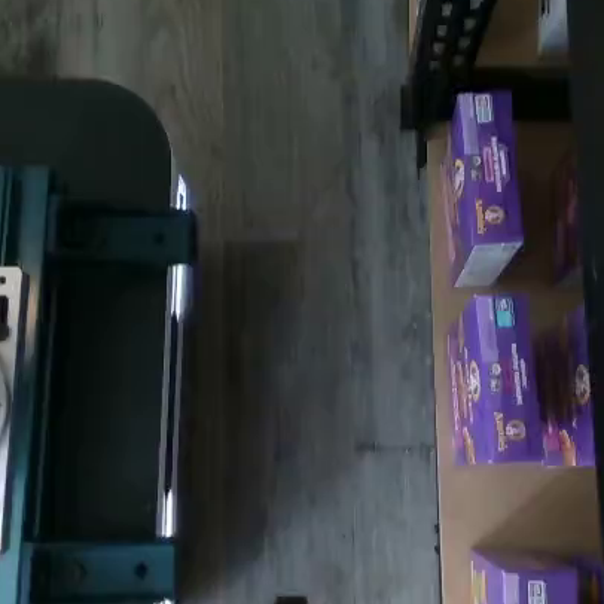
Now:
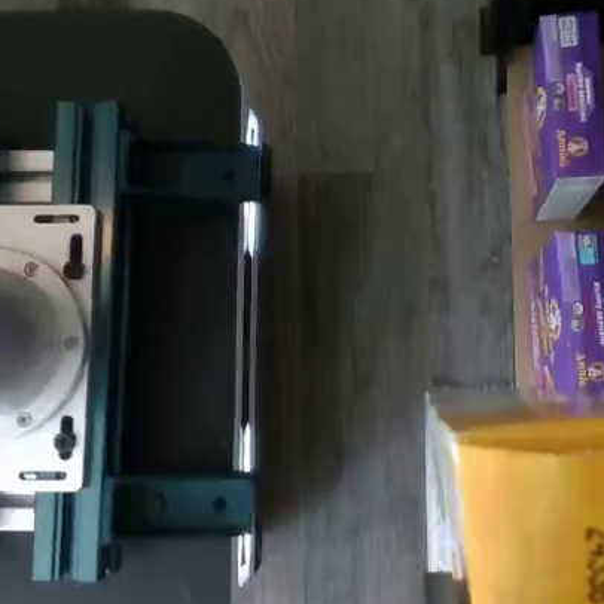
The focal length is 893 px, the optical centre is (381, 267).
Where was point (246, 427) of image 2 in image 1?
[168, 493]
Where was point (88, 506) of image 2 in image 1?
[5, 575]
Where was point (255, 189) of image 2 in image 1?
[183, 252]
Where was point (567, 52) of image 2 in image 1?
[483, 127]
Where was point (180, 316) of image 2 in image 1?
[105, 379]
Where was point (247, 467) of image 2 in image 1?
[170, 533]
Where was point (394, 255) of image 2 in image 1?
[319, 321]
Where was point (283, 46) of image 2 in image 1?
[210, 118]
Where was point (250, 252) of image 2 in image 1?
[177, 314]
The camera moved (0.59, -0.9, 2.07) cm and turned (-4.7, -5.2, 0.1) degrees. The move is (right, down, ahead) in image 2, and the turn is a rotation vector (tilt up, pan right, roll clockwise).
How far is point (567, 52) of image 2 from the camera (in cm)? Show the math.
Same point in image 1: (483, 127)
Lens distortion: small
Corrected for the turn = (483, 127) rotated by (4.7, 5.2, -0.1) degrees = (568, 48)
Parallax in y = 48 − 52 = -4 px, too small to triangulate
Depth ≈ 74.4 cm
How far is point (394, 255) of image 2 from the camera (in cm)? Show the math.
Same point in image 1: (319, 321)
Lens distortion: small
Corrected for the turn = (319, 321) rotated by (4.7, 5.2, -0.1) degrees = (400, 248)
Parallax in y = 248 − 255 = -7 px, too small to triangulate
Depth ≈ 101.3 cm
